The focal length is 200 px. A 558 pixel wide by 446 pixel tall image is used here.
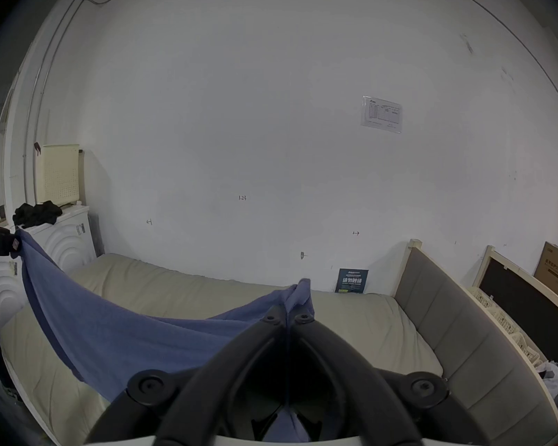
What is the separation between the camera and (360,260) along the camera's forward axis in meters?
1.02

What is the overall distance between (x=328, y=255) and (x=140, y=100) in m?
1.50

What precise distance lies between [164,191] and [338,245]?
3.395ft

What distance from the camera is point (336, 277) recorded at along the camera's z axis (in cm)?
106.3

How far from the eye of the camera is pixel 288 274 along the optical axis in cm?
108.5

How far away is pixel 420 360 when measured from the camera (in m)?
0.48

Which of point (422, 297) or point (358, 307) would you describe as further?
point (358, 307)

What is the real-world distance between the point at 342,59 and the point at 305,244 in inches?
39.72

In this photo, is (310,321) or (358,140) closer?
(310,321)

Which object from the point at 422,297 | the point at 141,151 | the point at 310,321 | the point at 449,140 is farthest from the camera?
the point at 141,151

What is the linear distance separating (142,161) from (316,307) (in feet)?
4.27

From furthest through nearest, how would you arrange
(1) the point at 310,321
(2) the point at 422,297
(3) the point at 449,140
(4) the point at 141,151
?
(4) the point at 141,151 > (3) the point at 449,140 > (2) the point at 422,297 > (1) the point at 310,321

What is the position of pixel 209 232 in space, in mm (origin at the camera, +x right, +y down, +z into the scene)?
(-394, 55, 1066)

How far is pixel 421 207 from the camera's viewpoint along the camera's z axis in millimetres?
894

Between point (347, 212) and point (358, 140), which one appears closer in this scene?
point (358, 140)

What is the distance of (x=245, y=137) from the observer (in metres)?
0.91

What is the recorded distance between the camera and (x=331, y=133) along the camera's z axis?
85.8 centimetres

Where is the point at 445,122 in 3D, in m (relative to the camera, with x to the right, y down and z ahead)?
(0.919, -0.571, 0.737)

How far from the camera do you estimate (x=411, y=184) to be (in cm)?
87.1

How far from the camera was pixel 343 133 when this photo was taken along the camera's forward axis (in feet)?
2.79

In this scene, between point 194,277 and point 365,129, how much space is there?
47.80 inches

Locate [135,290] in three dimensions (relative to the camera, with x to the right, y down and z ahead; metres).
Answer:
(-0.759, 0.349, 0.820)

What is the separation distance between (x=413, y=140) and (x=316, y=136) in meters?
0.52
